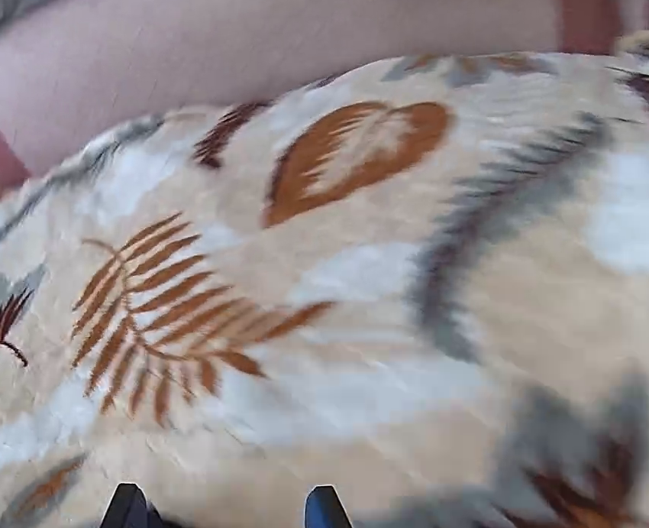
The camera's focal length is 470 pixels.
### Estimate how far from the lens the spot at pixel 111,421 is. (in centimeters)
Close to 21.8 cm.

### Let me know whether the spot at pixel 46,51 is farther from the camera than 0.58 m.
no

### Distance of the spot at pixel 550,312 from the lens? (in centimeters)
21.4 cm or so.

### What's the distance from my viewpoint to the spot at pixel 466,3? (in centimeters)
Looks like 40.0 cm.

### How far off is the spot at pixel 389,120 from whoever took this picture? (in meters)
It's about 0.352 m away.

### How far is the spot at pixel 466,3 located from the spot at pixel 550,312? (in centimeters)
It comes to 33.7 cm.

